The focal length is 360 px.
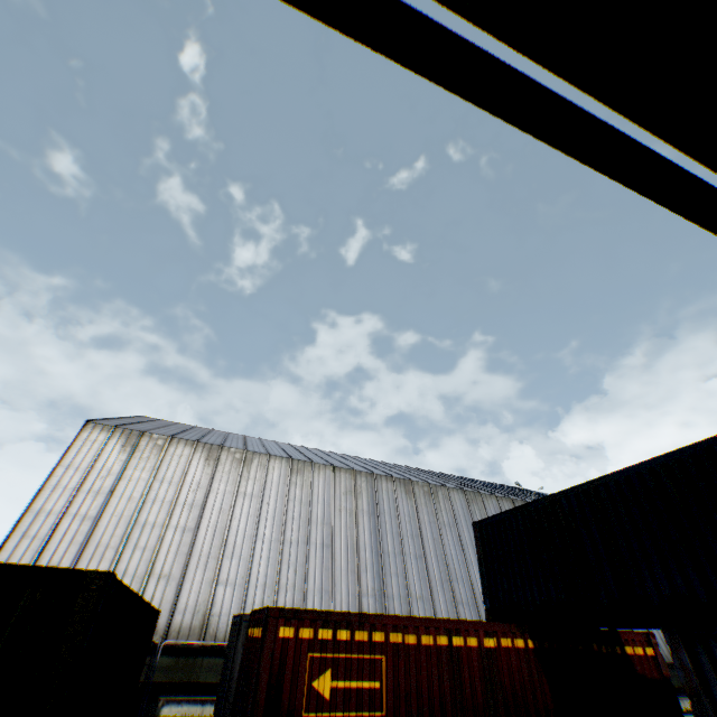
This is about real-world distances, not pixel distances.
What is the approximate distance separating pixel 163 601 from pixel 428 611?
1315cm

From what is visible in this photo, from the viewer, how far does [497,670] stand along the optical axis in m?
9.12

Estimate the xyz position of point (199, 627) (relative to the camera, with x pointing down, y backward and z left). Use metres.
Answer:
(11.50, -15.30, 6.76)

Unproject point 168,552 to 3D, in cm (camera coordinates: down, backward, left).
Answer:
(913, -1684, 892)

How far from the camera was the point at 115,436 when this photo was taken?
19.9 meters

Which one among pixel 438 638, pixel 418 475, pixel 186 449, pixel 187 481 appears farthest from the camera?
pixel 418 475

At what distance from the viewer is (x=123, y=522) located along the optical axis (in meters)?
17.1

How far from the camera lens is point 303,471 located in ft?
74.4

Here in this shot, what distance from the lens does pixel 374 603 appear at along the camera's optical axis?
18.6 m

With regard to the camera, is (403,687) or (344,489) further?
(344,489)

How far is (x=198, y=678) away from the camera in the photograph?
1432cm

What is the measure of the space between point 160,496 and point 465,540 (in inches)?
727

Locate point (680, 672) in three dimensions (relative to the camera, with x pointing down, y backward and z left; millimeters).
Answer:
(5951, -6789, -6100)

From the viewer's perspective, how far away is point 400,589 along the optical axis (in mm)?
19547

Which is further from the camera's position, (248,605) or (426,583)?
(426,583)

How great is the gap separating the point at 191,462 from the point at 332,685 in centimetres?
1555

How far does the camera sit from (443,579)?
20.9 meters

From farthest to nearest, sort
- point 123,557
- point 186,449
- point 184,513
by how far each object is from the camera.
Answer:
point 186,449, point 184,513, point 123,557

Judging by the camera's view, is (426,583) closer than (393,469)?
Yes

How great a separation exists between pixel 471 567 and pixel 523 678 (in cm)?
1392

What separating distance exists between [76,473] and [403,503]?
60.4 ft

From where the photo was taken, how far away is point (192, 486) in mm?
19453

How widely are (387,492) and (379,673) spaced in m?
15.8
